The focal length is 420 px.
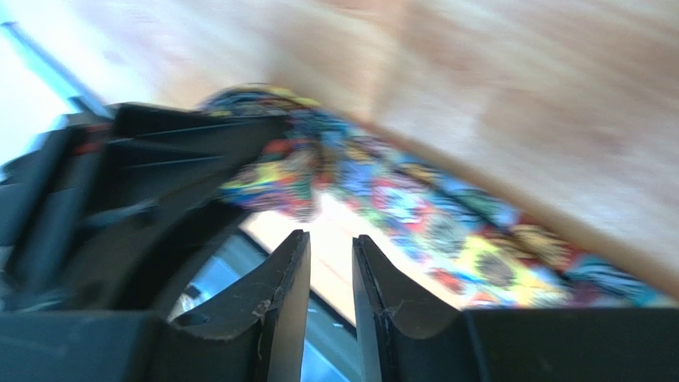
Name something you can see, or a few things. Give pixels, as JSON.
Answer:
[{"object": "tie", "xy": [447, 225]}]

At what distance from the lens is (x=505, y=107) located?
122 mm

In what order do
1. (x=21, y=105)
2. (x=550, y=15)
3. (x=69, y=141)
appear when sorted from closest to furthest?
1. (x=550, y=15)
2. (x=69, y=141)
3. (x=21, y=105)

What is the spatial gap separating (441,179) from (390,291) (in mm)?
79

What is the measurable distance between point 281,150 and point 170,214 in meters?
0.055

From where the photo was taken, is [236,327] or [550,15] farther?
[550,15]

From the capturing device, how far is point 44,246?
135 millimetres

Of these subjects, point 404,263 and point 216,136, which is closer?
point 216,136

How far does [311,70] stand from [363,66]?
0.101ft

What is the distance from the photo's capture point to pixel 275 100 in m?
0.201

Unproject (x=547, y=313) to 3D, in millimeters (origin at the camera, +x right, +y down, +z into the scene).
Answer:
(17, 10, 35)

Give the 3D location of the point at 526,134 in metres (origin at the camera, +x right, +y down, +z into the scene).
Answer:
(0.054, -0.016, 0.122)

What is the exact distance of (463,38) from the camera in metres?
0.117

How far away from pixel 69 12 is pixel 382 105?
13.83 inches

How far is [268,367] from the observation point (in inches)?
2.72

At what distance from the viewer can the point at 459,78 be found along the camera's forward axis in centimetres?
12.7

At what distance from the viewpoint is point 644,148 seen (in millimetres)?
102

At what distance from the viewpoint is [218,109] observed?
20.9 cm
